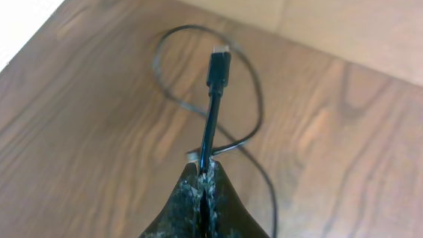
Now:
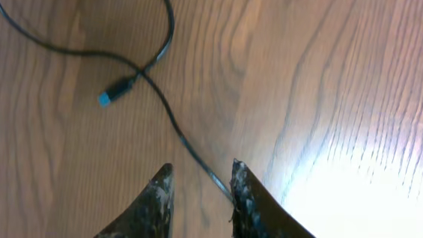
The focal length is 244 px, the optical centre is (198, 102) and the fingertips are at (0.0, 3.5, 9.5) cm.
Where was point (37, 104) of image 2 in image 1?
[138, 146]
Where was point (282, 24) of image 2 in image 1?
[337, 139]
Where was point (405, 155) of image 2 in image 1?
out of view
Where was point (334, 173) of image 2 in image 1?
out of view
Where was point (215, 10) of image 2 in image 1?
[290, 117]
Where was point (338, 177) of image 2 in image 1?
out of view
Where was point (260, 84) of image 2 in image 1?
[315, 178]
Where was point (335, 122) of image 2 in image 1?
[375, 227]
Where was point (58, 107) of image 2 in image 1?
[154, 153]
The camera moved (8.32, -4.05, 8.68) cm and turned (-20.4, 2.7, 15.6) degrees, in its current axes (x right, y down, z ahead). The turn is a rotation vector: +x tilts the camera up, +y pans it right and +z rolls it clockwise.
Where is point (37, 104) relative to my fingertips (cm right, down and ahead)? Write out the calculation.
Match in image 1: (138, 146)
Lens distortion: small
Without the rotation = (138, 146) rotated by (20.4, -2.7, -15.6) degrees = (129, 76)
Disparity in x = 129 - 37 = 92 px
Pixels from centre = 129 - 198 = -69 px
Depth = (focal length · move right - pixels from centre · move ahead) / disparity = (244 · 8.32 - (-69) · 8.68) / 92 = (2030.08 - (-598.92)) / 92 = 2629 / 92 = 28.6 cm
Right of the camera = (x - centre x) · depth / focal length = (37 - 198) · 28.6 / 244 = -18.9 cm
Down from the camera = (y - centre y) · depth / focal length = (104 - 102) · 28.6 / 244 = 0.2 cm
Offset = (right, down, depth) - fingertips = (-18.9, 0.2, 28.6) - (0.0, 3.5, 9.5) = (-18.9, -3.3, 19.1) cm
Between the fingers? no
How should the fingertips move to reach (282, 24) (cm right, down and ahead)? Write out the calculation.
Match in image 1: (337, 139)
Lens distortion: small
Without the rotation = (337, 139) rotated by (20.4, -2.7, -15.6) degrees = (320, 14)
Disparity in x = 320 - 282 = 38 px
Pixels from centre = 320 - 198 = 122 px
Depth = (focal length · move right - pixels from centre · move ahead) / disparity = (244 · 8.32 - 122 · 8.68) / 38 = (2030.08 - 1058.96) / 38 = 971.12 / 38 = 25.6 cm
Right of the camera = (x - centre x) · depth / focal length = (282 - 198) · 25.6 / 244 = 8.8 cm
Down from the camera = (y - centre y) · depth / focal length = (24 - 102) · 25.6 / 244 = -8.2 cm
Offset = (right, down, depth) - fingertips = (8.8, -8.2, 25.6) - (0.0, 3.5, 9.5) = (8.8, -11.7, 16.1) cm
Between the fingers? no
